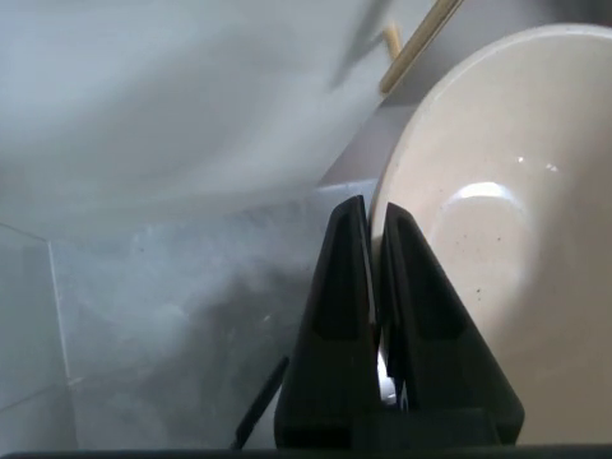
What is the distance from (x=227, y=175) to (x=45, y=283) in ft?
1.247

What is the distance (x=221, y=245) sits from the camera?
0.788 metres

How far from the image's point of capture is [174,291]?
2.471 feet

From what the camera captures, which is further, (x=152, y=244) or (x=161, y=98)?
(x=152, y=244)

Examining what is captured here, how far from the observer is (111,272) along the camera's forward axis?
2.402 feet

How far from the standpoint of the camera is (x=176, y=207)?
24.10 inches

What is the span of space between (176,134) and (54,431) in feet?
1.701

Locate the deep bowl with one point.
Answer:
(571, 230)

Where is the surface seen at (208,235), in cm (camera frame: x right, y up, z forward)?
(-17.7, -1.1, 78.4)

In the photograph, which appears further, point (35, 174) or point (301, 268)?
point (301, 268)

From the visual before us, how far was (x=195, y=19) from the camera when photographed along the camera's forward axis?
0.224 m

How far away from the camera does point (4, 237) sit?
22.03 inches

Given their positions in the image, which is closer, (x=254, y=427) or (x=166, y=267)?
(x=254, y=427)

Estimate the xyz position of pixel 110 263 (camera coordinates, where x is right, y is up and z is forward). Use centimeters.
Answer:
(-33.0, -5.8, 73.4)

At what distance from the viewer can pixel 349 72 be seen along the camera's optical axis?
1.023 ft

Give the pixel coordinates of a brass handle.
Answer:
(412,46)

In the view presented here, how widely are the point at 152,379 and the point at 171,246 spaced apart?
22.9cm

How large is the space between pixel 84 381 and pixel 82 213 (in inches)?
12.62

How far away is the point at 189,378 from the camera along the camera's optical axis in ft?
2.432
